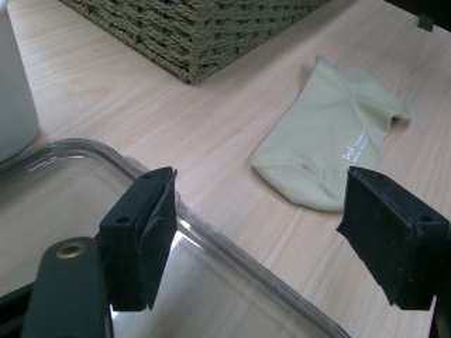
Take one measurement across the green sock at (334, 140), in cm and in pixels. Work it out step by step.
True size ≈ 7.5 cm
Edge pixels: (289, 108), (373, 168)
Size in the image = √((373 − 289)² + (168 − 108)²) = 103 px
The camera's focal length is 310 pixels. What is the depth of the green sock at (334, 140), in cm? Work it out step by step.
Depth = focal length × true size ÷ size in the image = 310 × 7.5 ÷ 103 = 22.6 cm
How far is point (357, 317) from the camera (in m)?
0.149
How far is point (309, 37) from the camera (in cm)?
32.0
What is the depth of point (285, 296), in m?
0.147
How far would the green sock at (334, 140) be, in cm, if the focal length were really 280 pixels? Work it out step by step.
Depth = focal length × true size ÷ size in the image = 280 × 7.5 ÷ 103 = 20.4 cm
